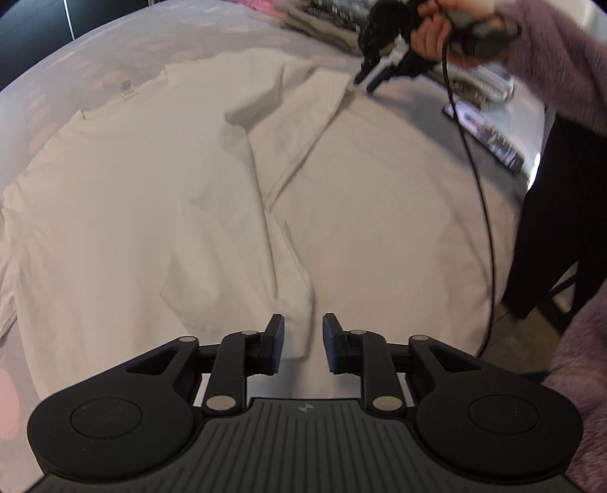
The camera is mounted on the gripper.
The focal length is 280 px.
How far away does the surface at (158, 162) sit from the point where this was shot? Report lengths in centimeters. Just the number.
26.3
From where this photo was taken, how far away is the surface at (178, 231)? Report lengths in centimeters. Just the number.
21.4
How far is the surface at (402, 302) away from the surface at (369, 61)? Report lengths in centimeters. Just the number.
29.4
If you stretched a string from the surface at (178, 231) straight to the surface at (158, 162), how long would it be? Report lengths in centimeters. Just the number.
10.7
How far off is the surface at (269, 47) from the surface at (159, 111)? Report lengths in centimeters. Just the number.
26.1
